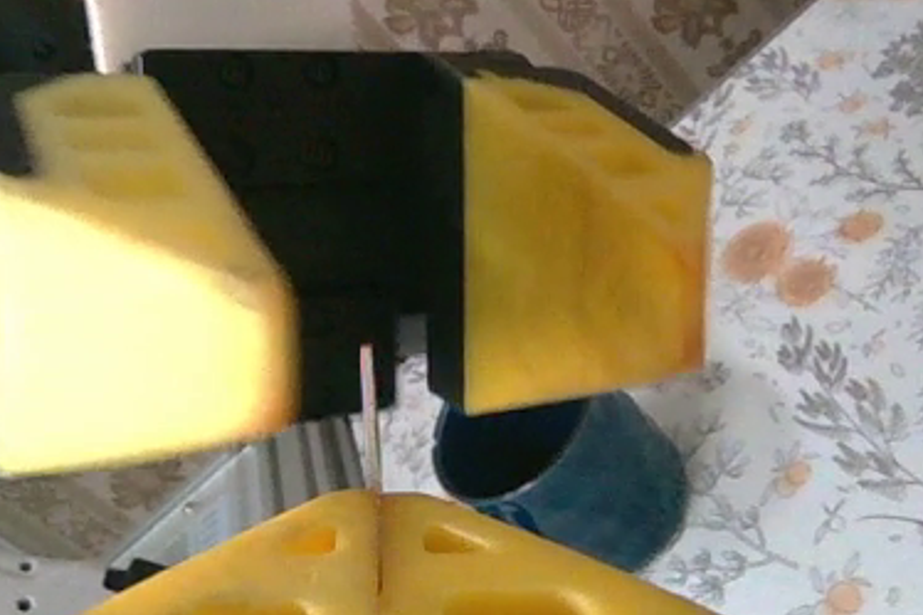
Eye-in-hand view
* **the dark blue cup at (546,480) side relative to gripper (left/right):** Right
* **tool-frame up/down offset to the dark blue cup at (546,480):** 20.7 cm down
